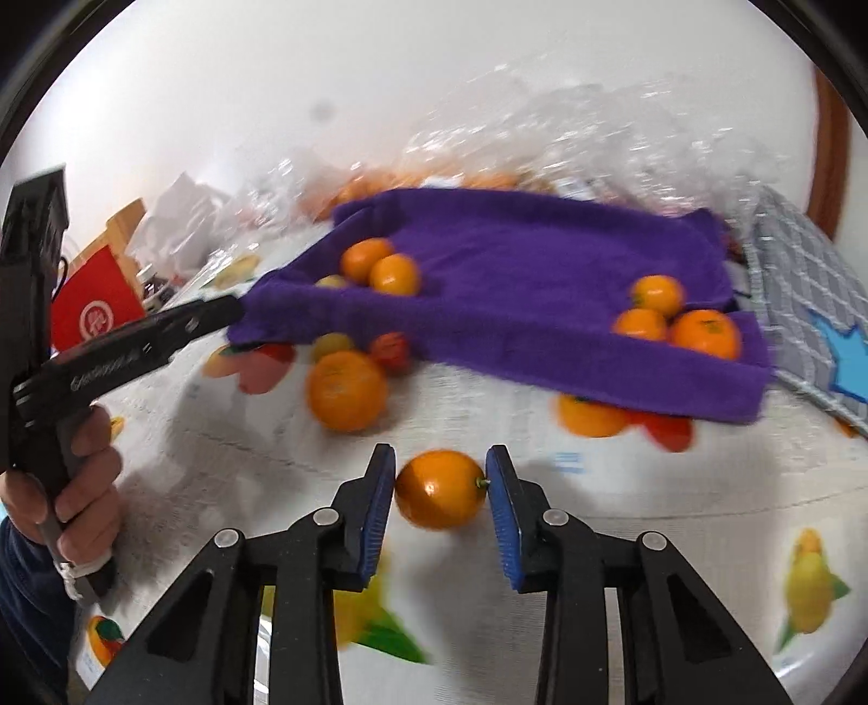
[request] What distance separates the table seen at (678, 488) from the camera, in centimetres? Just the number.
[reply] 12.1
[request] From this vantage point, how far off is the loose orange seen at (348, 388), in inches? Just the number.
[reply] 5.9
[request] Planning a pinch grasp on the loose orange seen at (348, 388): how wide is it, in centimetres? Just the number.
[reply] 4.1
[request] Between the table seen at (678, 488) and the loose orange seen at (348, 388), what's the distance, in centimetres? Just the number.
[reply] 16.4
